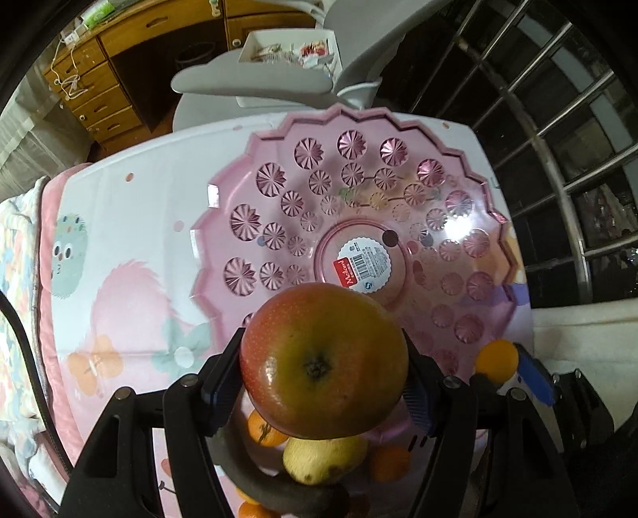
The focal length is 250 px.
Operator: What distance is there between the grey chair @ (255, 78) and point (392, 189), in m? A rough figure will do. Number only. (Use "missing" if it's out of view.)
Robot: 0.23
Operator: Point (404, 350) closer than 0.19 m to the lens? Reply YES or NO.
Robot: YES.
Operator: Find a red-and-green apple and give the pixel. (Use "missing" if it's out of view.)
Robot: (323, 361)
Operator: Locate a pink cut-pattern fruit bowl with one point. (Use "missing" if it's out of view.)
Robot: (247, 217)
